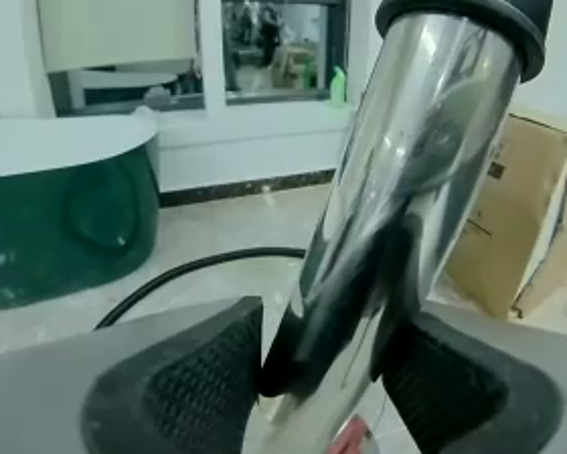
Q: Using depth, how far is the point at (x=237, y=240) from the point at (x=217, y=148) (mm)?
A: 458 mm
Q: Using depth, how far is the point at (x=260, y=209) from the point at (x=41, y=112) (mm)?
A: 1159 mm
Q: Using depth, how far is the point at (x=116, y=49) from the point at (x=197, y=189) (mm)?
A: 800 mm
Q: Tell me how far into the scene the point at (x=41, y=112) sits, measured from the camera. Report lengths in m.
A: 1.192 m
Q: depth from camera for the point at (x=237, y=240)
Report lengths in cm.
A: 137.1 cm
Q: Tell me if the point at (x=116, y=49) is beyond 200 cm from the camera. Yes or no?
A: no
